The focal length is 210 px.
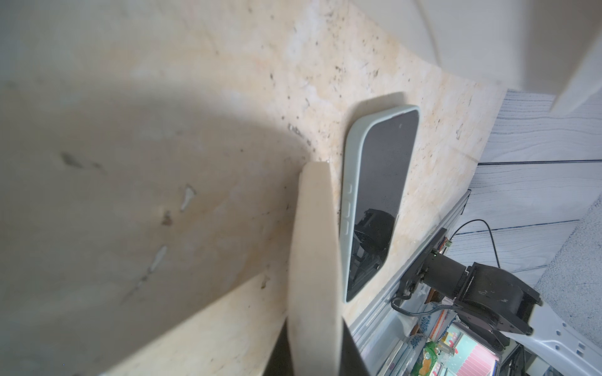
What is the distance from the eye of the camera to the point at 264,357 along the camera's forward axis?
0.213ft

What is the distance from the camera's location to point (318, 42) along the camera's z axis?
0.08 m

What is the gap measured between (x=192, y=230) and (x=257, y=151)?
34 mm

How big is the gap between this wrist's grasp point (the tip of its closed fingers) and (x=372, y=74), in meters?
0.12

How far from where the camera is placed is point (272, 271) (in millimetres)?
109

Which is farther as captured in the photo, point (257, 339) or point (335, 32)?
point (257, 339)

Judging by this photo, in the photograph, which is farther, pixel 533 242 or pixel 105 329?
pixel 533 242

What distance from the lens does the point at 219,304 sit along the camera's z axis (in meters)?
0.09

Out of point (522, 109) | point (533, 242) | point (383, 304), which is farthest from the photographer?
point (533, 242)

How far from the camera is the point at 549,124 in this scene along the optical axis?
438mm

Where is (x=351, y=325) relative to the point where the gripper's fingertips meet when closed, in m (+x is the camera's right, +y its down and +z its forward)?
(0.052, 0.090, 0.154)

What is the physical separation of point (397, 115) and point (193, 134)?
113 mm

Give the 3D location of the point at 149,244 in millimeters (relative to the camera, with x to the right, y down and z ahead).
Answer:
(-48, 13, 64)

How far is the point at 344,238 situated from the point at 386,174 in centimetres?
5.0

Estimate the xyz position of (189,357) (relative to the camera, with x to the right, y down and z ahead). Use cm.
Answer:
(-5.1, 6.4, 9.0)

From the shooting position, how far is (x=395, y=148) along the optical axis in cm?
14.0

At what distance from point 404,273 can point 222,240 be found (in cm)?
34.1

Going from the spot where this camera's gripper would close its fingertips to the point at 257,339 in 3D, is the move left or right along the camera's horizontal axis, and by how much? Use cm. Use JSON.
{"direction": "left", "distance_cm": 2.9}

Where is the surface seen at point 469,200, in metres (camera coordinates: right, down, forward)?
(0.445, 0.004, 0.577)

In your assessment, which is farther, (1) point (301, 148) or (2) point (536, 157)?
(2) point (536, 157)

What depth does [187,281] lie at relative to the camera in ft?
0.25

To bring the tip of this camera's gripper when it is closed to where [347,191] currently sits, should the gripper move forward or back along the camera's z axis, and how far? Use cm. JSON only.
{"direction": "forward", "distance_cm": 3.1}

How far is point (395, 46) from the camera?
0.366 ft

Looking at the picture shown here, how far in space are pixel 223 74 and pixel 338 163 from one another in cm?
7.0

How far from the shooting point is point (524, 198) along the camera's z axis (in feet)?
1.65

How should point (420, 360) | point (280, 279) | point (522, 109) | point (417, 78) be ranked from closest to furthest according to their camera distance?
point (280, 279) → point (417, 78) → point (522, 109) → point (420, 360)

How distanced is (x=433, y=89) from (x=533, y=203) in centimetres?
54.8
